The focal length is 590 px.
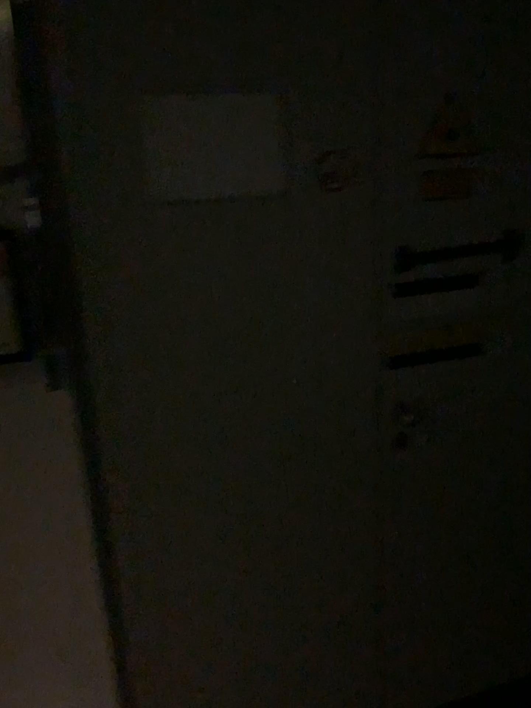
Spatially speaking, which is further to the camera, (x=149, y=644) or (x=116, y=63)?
(x=149, y=644)

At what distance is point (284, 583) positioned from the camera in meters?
1.55

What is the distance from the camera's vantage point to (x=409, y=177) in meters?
1.38

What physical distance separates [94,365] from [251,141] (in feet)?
1.93

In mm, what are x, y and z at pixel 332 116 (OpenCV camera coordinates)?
(149, -506, 1294)

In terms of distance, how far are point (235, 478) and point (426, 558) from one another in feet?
2.12

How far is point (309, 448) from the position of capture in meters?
1.48

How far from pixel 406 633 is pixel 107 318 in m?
1.26

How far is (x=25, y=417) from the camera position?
127cm

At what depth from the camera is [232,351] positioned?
4.45 feet

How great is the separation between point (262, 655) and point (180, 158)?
129 cm

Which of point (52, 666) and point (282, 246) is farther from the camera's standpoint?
point (52, 666)

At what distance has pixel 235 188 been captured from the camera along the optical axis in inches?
49.9

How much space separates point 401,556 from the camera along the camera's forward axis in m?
1.65

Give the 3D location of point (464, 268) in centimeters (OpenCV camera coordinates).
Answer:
(51, -20, 149)

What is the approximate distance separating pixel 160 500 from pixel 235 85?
94 centimetres

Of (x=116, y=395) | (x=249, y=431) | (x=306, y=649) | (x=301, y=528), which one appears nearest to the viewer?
(x=116, y=395)

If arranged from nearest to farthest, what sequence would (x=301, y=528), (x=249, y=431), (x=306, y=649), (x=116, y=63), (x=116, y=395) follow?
(x=116, y=63) < (x=116, y=395) < (x=249, y=431) < (x=301, y=528) < (x=306, y=649)

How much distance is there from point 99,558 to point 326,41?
127 centimetres

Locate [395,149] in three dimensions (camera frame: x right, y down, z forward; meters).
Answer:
(0.30, -0.45, 1.35)

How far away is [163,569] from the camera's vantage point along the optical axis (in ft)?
4.72

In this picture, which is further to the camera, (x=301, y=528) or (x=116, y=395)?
(x=301, y=528)

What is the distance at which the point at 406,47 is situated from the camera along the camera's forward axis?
4.27 feet
